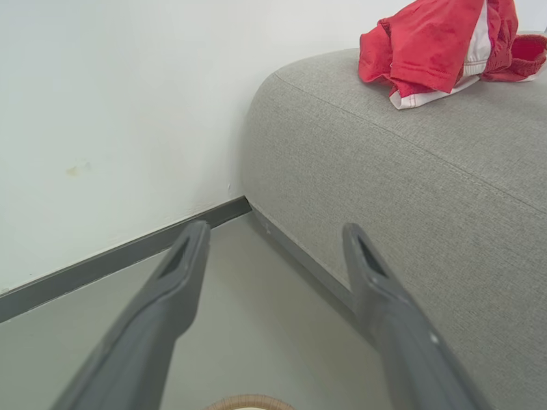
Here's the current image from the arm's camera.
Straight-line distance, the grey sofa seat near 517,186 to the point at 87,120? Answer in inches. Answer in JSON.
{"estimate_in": 19.6}

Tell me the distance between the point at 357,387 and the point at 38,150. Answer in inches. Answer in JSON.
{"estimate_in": 21.3}

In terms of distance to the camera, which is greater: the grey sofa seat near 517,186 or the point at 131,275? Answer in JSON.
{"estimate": "point at 131,275"}

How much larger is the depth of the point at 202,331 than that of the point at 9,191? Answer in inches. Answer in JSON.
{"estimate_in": 3.6}

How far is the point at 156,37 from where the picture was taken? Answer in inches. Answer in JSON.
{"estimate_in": 17.2}

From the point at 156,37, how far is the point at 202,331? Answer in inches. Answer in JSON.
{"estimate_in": 16.8}

